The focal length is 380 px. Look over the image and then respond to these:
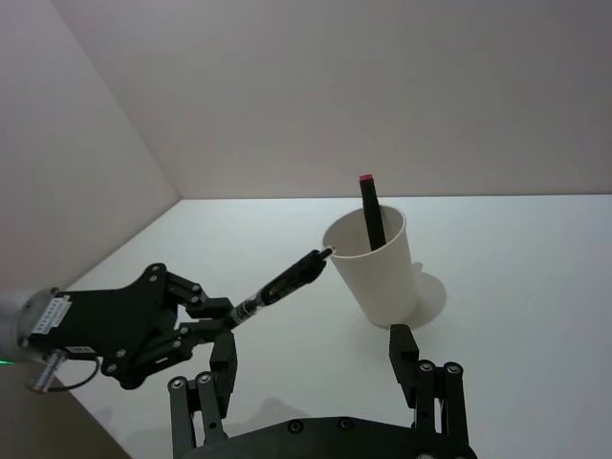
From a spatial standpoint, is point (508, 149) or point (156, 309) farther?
point (508, 149)

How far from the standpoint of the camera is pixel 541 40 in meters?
0.37

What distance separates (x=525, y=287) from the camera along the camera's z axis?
371mm

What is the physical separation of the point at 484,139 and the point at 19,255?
0.92 meters

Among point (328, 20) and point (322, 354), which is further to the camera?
point (328, 20)

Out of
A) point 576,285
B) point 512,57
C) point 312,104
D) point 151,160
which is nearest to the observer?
point 576,285

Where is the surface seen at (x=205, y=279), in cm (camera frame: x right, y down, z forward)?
(-16.0, 8.1, 61.0)

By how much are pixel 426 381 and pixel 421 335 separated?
24.8cm

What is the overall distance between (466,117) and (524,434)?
343 mm

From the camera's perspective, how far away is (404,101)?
19.31 inches

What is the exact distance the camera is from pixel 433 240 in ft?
1.56

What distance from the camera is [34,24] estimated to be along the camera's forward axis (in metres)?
0.77

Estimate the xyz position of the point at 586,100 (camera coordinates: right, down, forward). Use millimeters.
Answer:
(287, -131, 378)

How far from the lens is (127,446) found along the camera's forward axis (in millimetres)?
417

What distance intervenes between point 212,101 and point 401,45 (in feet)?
1.26

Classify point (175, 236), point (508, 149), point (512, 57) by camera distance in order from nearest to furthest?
point (512, 57), point (508, 149), point (175, 236)

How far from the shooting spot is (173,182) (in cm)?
99.1

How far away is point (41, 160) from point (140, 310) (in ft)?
2.41

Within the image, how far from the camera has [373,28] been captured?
0.45 meters

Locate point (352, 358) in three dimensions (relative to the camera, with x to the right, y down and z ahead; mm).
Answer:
(50, 131, 385)

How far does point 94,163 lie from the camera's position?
2.890 ft

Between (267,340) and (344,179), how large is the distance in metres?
0.31
